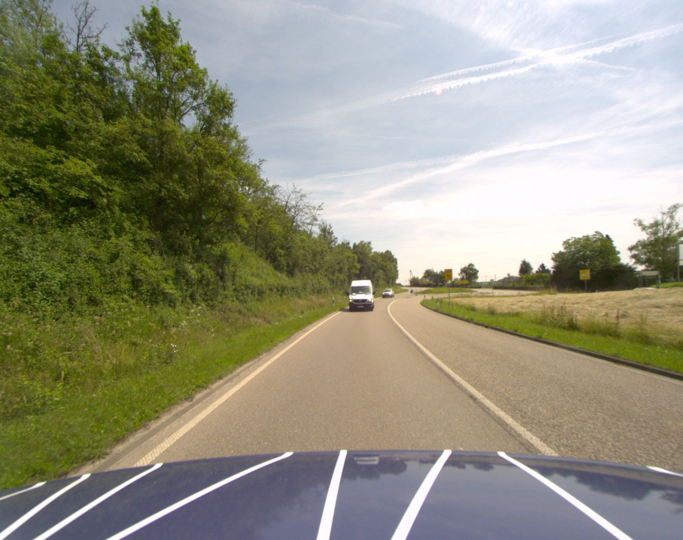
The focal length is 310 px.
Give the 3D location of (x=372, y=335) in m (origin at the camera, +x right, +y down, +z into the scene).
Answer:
(1.18, 2.57, 11.74)

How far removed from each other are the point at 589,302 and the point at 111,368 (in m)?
20.8

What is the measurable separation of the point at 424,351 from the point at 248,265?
16.0 metres

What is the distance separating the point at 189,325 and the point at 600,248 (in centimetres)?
7302

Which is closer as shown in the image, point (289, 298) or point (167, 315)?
point (167, 315)

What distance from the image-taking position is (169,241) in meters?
12.5

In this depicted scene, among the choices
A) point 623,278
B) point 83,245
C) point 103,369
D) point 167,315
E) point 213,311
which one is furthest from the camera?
point 623,278

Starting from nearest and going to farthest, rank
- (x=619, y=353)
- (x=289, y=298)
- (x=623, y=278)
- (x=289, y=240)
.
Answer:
(x=619, y=353)
(x=289, y=298)
(x=289, y=240)
(x=623, y=278)

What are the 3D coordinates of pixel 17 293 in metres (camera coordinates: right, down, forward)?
(-6.50, 0.48, 6.20)

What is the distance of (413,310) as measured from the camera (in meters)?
25.9

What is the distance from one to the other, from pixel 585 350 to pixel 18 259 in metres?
13.1

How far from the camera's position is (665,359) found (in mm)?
6437

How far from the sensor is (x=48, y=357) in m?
5.38

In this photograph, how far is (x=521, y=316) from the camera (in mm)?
16437

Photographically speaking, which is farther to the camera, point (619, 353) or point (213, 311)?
point (213, 311)

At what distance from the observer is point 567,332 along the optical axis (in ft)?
36.3

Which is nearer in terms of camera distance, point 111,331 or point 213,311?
point 111,331

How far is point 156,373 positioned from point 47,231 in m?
4.71

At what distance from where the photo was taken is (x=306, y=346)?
958 centimetres

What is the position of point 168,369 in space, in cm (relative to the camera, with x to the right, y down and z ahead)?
(-407, 235, 706)

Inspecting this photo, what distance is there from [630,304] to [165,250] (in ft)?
66.5

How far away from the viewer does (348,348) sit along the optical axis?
9.13 metres

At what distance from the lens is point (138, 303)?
30.9 ft
